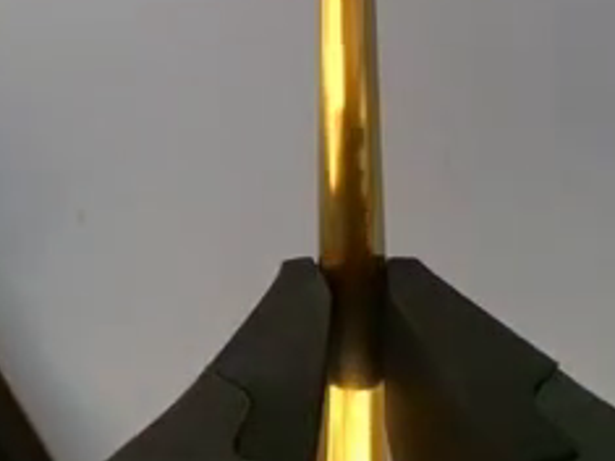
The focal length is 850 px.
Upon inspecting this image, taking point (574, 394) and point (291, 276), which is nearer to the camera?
point (574, 394)

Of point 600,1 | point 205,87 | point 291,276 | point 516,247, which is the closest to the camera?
point 291,276

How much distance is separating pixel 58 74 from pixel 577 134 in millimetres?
119

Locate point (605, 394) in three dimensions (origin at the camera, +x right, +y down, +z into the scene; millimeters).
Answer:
(54, 29, 160)

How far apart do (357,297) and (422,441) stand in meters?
0.021

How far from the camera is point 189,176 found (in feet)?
0.629

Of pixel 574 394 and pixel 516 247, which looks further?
pixel 516 247

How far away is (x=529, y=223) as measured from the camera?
0.153 meters

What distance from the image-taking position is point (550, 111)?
14.4 centimetres

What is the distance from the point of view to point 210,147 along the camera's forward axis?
0.611 ft

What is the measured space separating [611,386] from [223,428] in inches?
4.43

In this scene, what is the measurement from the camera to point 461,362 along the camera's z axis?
0.079 m

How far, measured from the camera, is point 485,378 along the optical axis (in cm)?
7.5

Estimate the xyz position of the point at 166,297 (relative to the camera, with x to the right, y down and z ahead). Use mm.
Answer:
(-35, 16, 210)

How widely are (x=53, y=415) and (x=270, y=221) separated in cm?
10.1

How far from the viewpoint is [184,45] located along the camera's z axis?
6.99 inches

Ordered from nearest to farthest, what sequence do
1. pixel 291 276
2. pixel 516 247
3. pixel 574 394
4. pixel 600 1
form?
pixel 574 394 < pixel 291 276 < pixel 600 1 < pixel 516 247

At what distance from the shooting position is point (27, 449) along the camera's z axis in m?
0.243

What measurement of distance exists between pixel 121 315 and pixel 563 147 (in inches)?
4.80

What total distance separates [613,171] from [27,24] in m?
0.134

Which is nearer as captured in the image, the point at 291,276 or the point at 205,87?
the point at 291,276

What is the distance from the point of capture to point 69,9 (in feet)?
0.616

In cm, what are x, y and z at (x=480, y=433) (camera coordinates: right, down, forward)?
(1.3, 1.5, 6.8)
